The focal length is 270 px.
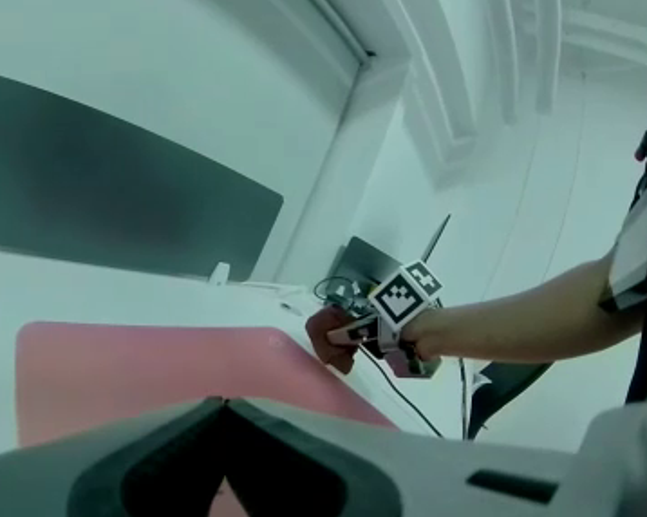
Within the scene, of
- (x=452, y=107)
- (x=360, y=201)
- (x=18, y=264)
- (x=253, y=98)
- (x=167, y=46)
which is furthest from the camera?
(x=452, y=107)

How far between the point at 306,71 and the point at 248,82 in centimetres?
28.0

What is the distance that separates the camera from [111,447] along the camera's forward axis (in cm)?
4.9

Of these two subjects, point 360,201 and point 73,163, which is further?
point 360,201

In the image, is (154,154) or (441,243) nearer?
(154,154)

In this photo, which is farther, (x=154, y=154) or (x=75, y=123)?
(x=154, y=154)

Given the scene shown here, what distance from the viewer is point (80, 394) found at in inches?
5.83

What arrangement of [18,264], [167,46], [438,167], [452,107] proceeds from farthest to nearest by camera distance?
[438,167], [452,107], [167,46], [18,264]

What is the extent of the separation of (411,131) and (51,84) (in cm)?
140.6

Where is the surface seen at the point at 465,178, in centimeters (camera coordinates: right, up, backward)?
(98.7, 53.7, -188.3)

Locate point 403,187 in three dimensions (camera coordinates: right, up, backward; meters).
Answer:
(0.425, 0.365, -1.462)

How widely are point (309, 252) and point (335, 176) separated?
33.0 centimetres

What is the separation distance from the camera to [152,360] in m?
0.24

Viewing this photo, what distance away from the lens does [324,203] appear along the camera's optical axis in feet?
3.75

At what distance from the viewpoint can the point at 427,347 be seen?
391 millimetres

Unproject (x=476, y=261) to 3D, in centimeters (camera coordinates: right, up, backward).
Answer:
(99.0, -1.2, -179.2)

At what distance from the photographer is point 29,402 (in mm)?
108

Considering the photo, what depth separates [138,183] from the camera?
0.36 metres

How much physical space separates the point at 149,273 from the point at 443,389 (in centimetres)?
75.7

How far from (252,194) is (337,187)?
2.017 ft

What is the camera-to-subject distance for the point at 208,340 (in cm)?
35.2

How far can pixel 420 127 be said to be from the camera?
1391 mm

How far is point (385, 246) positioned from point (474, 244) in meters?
0.69
